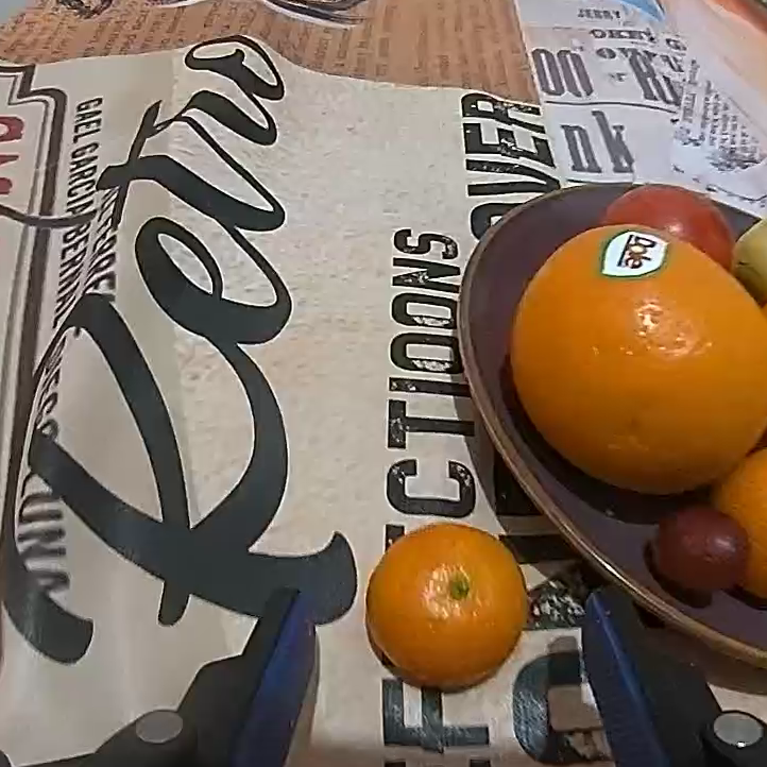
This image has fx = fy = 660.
1. To keep a tool well away from the loose mandarin near (446, 602), on which side of the dark red date should it wait, right or left in the image?
right
2. After a quarter turn clockwise, is the loose mandarin near (446, 602) below or above the dark red date?
above
3. After flipping this image so left swaps with right, is the printed newspaper-style cloth near (131, 283) on the left or right?
right
4. Starting from the centre of the picture, which direction leads away from the printed newspaper-style cloth near (131, 283), right or left?
right
